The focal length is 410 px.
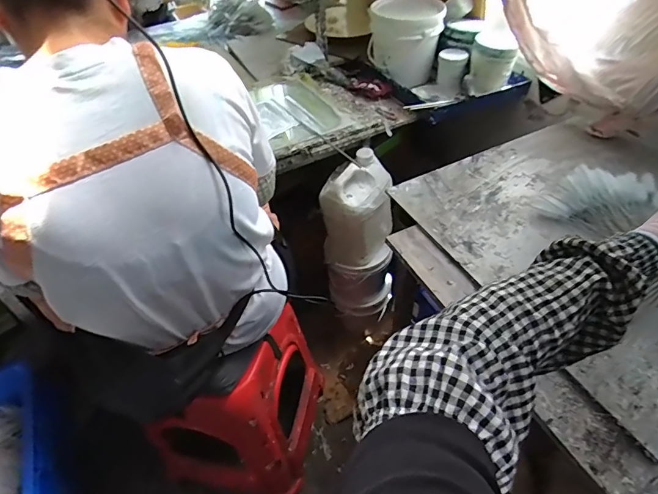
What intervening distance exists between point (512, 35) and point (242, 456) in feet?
3.684

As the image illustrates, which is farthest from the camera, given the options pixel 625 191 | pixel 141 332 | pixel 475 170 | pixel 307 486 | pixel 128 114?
pixel 307 486

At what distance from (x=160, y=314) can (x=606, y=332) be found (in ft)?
1.829

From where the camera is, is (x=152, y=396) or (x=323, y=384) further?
(x=323, y=384)

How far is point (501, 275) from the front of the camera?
0.689 meters

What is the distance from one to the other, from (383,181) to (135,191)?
67.9 cm

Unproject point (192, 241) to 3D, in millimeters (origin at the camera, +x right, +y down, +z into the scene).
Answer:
(-185, -7, 560)

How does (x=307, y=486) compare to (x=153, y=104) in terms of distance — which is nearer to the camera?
(x=153, y=104)

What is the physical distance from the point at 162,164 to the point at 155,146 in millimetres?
23

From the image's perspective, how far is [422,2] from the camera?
3.181 ft

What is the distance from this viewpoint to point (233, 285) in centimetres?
66.1

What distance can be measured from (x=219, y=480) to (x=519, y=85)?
4.080 feet

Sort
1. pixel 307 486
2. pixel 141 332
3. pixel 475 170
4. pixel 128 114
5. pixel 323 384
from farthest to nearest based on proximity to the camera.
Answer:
pixel 323 384 → pixel 307 486 → pixel 475 170 → pixel 141 332 → pixel 128 114

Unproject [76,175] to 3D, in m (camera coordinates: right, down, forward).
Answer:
(-0.292, -0.082, 0.477)

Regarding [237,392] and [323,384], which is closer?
[237,392]

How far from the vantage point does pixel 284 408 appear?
1.071m

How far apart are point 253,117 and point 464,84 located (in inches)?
27.05

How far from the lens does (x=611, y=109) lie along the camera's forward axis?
0.863 metres

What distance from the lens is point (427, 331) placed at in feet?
1.059

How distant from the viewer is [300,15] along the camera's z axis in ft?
5.009

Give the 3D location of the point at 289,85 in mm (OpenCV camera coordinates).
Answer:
(-111, -451, 1154)

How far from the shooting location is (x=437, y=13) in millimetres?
1001

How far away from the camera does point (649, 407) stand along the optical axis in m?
0.517
